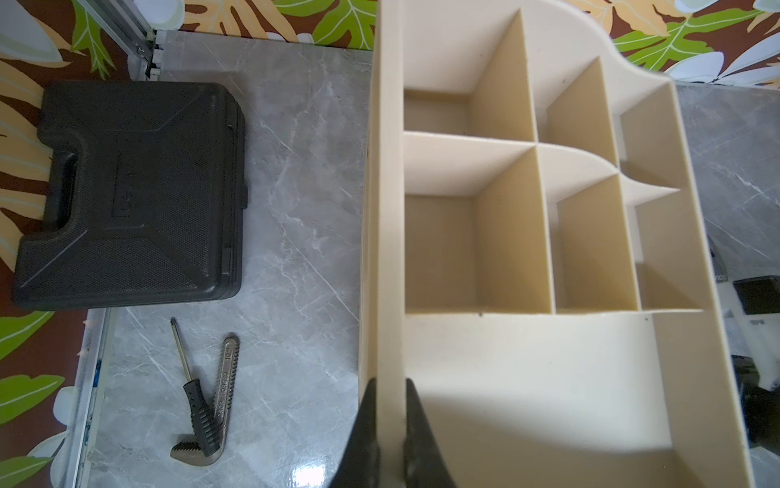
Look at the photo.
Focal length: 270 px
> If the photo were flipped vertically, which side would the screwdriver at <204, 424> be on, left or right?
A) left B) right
A
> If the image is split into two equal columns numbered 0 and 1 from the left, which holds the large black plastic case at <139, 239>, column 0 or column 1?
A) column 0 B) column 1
A
